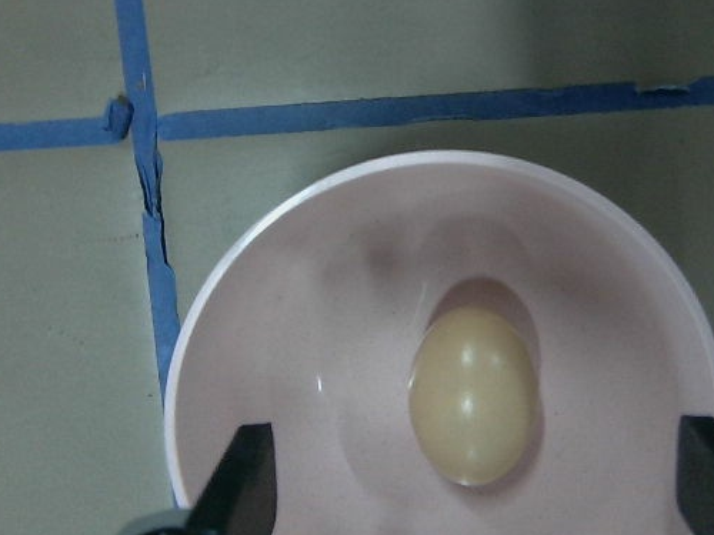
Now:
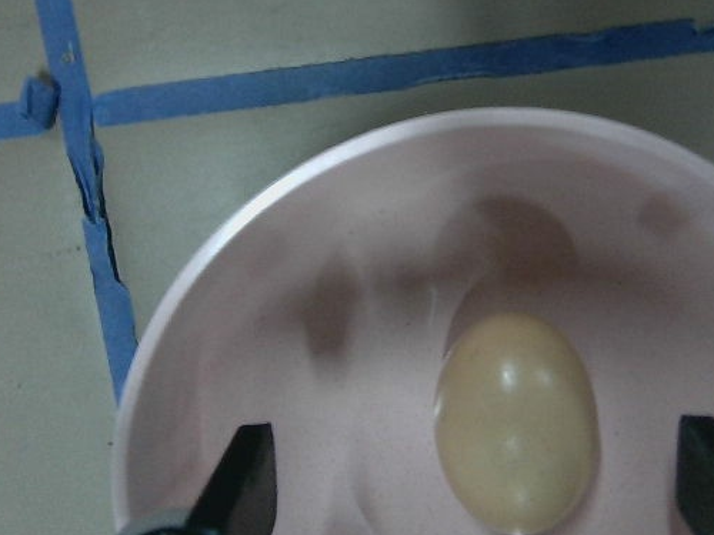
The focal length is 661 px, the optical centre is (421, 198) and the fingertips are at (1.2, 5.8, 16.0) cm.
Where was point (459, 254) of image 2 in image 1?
[438, 259]
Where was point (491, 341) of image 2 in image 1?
[456, 330]
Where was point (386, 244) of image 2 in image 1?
[380, 248]
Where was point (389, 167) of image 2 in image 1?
[382, 188]
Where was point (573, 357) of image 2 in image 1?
[520, 346]
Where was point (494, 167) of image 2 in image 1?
[467, 194]
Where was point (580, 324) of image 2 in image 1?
[532, 320]
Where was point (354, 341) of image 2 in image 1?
[350, 325]
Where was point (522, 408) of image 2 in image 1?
[477, 385]
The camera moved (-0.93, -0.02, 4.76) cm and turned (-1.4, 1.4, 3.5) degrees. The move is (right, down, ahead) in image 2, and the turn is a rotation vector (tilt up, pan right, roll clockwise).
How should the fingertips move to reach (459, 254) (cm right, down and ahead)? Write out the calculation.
In image 1: (438, 259)
Lens distortion: small
Corrected for the turn = (438, 259) rotated by (1.4, -1.4, -3.5) degrees = (425, 242)
Shift in x = 425 - 459 = -34 px
Pixels from centre = 425 - 421 = 4 px
Depth = (focal length × move right - pixels from centre × move ahead) / shift = (661 × (-0.93) - 4 × 4.76) / (-34) = (-614.73 - 19.04) / (-34) = -633.77 / (-34) = 18.6 cm
Right of the camera = (x - centre x) × depth / focal length = (459 - 421) × 18.6 / 661 = 1.1 cm
Down from the camera = (y - centre y) × depth / focal length = (254 - 198) × 18.6 / 661 = 1.6 cm
Offset = (right, down, depth) - fingertips = (1.1, 1.6, 18.6) - (1.2, 5.8, 16.0) = (-0.1, -4.2, 2.6) cm
Is that point where the fingertips would close? no
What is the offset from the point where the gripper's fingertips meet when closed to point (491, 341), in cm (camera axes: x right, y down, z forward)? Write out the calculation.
In image 1: (456, 330)
Lens distortion: small
Corrected for the turn = (456, 330) rotated by (1.4, -1.4, -3.5) degrees = (447, 311)
Shift in x = 447 - 491 = -44 px
Pixels from centre = 447 - 421 = 26 px
Depth = (focal length × move right - pixels from centre × move ahead) / shift = (661 × (-0.93) - 26 × 4.76) / (-44) = (-614.73 - 123.76) / (-44) = -738.49 / (-44) = 16.8 cm
Right of the camera = (x - centre x) × depth / focal length = (491 - 421) × 16.8 / 661 = 1.8 cm
Down from the camera = (y - centre y) × depth / focal length = (341 - 198) × 16.8 / 661 = 3.6 cm
Offset = (right, down, depth) - fingertips = (1.8, 3.6, 16.8) - (1.2, 5.8, 16.0) = (0.6, -2.2, 0.8) cm
Is that point where the fingertips would close? no
